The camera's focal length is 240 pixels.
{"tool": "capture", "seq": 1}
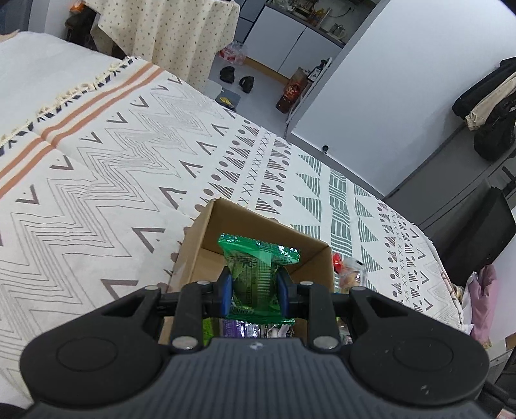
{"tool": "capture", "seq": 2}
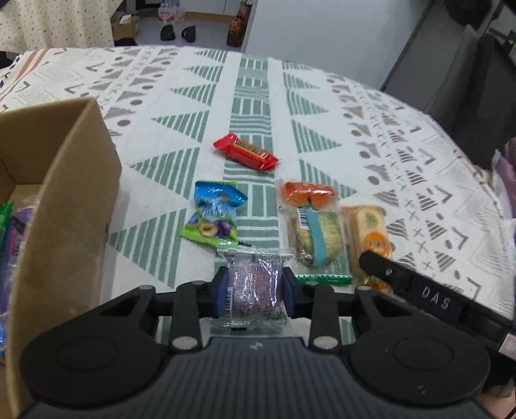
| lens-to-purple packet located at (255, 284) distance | 13.4 centimetres |
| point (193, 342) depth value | 6.0 centimetres |
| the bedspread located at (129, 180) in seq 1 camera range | 31.9 centimetres |
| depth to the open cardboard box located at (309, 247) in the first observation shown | 28.1 centimetres |
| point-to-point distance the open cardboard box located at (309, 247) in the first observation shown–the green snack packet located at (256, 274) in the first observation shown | 16.0 centimetres |
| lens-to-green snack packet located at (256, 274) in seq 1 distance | 13.5 centimetres |
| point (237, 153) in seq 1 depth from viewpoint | 49.3 centimetres |
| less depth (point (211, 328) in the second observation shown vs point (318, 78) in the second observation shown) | point (211, 328) in the second observation shown |
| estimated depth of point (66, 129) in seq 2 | 13.0 centimetres |
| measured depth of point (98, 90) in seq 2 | 28.8 centimetres |
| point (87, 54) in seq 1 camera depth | 45.5 centimetres |
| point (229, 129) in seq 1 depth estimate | 52.5 centimetres |
